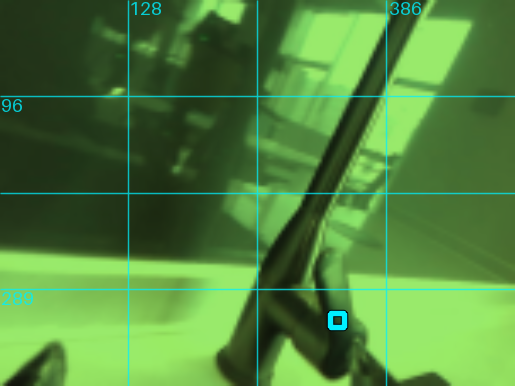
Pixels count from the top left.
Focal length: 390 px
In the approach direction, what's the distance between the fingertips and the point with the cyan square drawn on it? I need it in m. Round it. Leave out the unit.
0.11
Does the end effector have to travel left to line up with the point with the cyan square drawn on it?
no
